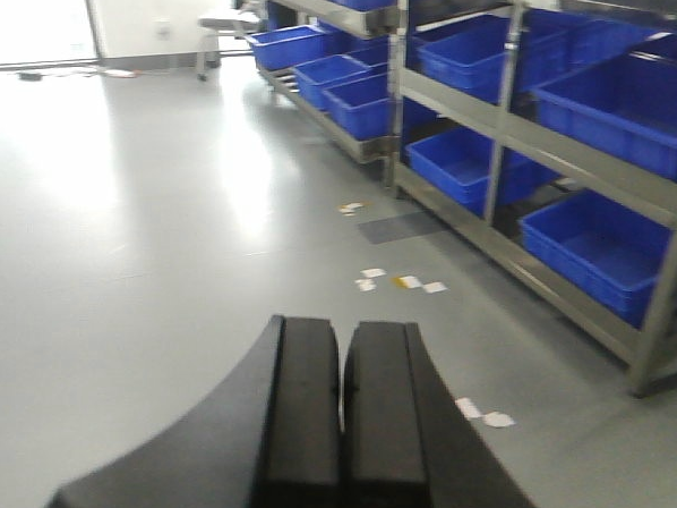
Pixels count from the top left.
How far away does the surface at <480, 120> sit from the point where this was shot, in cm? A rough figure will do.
Around 177 centimeters.
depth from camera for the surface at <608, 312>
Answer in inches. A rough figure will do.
Maybe 58 inches.
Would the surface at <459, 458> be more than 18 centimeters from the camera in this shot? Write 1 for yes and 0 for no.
0
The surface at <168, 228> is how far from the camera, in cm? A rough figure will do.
Maybe 219 centimeters.
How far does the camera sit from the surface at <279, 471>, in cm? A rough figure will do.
8 centimeters or so.
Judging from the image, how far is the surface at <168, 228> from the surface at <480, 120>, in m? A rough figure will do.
1.24 meters
